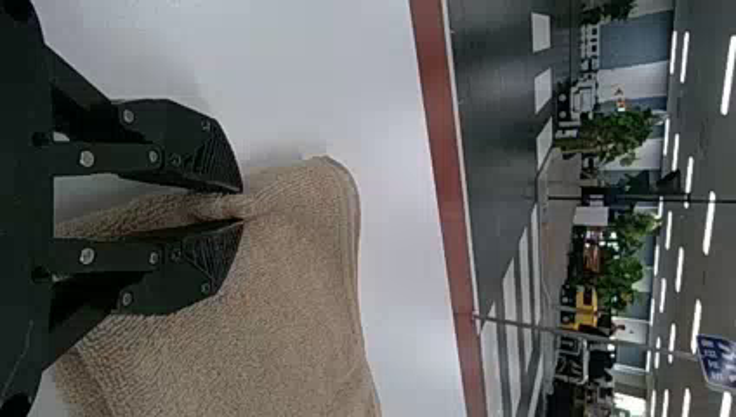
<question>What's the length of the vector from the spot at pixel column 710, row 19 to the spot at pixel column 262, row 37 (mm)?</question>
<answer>My estimate is 10474mm.</answer>
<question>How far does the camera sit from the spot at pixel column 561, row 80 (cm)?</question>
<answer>Looks like 860.0cm.</answer>
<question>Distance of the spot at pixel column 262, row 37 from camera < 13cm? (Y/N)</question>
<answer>N</answer>
